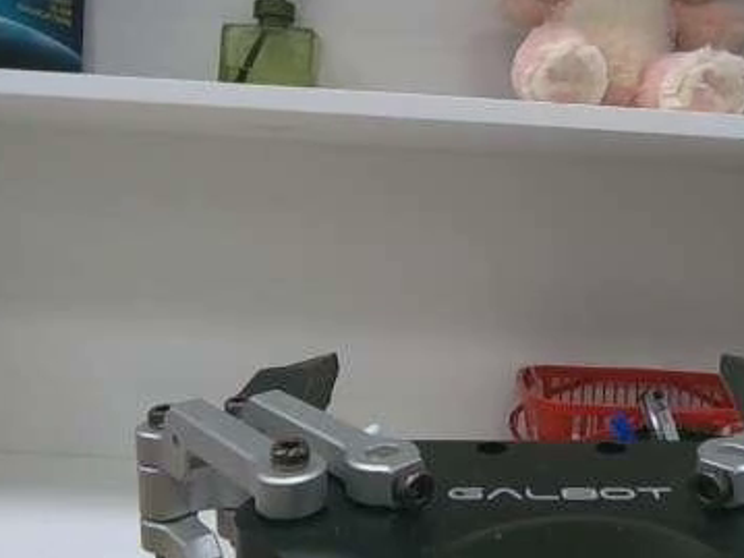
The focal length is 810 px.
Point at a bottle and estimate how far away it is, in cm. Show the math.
Position in the image: (264, 52)
Opposite edges: (222, 38), (315, 43)
Apparent span = sqrt((315 - 222)^2 + (43 - 38)^2) = 93 px
Actual span ≈ 9.2 cm
Depth = focal length * actual span / apparent span = 810 * 9.2 / 93 = 80.1 cm
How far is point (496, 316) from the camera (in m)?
0.83
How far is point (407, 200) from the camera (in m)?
0.83
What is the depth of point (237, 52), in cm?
79.2
